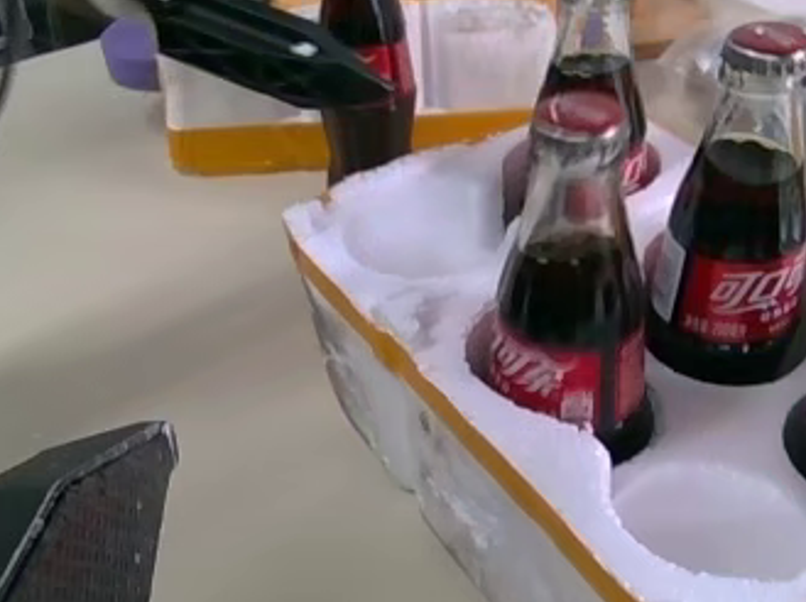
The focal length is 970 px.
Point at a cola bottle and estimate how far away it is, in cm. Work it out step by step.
Pixel: (736, 299)
Opposite edges: (734, 33), (734, 382)
Size in the image = 382 - 33 = 349 px
True size ~ 11.6 cm
Distance from the camera = focal length * true size / size in the image = 970 * 11.6 / 349 = 32.2 cm
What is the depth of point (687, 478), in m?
0.313
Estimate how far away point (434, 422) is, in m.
0.327
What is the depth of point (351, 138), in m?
0.512
